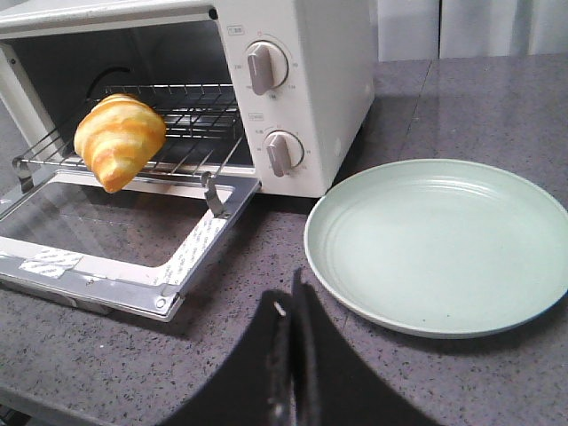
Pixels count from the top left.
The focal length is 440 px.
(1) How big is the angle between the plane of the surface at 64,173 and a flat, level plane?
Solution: 12°
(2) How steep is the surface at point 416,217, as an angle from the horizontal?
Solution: 3°
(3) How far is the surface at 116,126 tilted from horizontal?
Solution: 28°
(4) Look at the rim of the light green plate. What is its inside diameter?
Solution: 0.19 m
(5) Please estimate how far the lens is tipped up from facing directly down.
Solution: 53°
